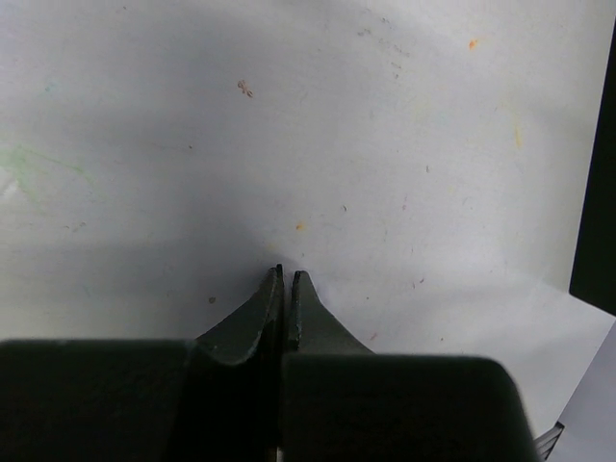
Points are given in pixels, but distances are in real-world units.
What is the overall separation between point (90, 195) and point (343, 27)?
0.312ft

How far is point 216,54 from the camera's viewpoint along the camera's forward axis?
107mm

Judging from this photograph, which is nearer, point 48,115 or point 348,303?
point 48,115

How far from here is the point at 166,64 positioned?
0.331 ft

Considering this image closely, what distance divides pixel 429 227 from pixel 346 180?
6.7 centimetres

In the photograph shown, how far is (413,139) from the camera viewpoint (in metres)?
0.16

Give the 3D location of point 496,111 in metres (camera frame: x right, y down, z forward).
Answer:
(0.095, -0.061, 0.187)

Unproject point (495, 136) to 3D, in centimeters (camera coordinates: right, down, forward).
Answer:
(9.8, -5.1, 19.5)

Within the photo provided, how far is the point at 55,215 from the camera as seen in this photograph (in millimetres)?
101

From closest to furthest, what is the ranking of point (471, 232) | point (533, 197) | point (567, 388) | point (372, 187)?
point (372, 187) → point (471, 232) → point (533, 197) → point (567, 388)

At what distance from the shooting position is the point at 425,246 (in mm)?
200

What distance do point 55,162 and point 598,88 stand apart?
291mm

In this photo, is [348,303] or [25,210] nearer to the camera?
[25,210]

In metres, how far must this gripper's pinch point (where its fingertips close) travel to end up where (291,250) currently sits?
0.01

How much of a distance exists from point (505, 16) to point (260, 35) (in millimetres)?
120

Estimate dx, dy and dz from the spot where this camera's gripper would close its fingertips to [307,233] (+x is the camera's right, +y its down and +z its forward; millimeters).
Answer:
(6, -18, 3)

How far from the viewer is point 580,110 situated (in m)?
0.23

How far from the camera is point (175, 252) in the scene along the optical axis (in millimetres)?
125

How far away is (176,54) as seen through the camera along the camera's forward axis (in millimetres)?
101

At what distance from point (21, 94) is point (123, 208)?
36mm

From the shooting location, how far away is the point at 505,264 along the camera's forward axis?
0.26 metres

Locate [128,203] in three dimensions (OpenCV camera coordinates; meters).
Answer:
(-0.052, -0.009, 0.110)

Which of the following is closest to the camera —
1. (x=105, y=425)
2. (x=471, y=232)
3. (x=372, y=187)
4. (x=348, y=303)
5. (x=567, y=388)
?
(x=105, y=425)

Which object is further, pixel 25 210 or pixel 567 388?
pixel 567 388

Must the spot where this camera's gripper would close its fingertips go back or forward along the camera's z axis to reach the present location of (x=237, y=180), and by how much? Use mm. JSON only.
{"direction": "back", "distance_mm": 23}

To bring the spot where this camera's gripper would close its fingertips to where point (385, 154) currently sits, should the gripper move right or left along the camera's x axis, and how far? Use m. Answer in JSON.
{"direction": "right", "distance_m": 0.039}
